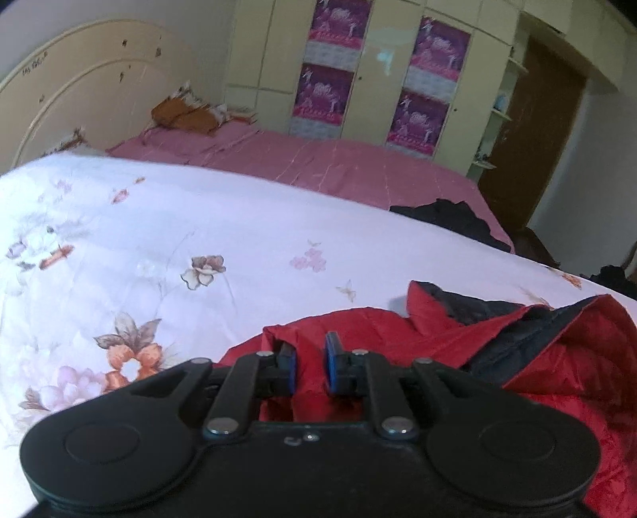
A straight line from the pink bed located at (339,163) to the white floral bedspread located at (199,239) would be 1.14m long.
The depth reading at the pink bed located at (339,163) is 1.32m.
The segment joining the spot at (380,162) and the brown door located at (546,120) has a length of 2.14m.
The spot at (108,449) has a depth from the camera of 0.04m.
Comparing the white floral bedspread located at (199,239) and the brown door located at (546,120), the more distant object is the brown door.
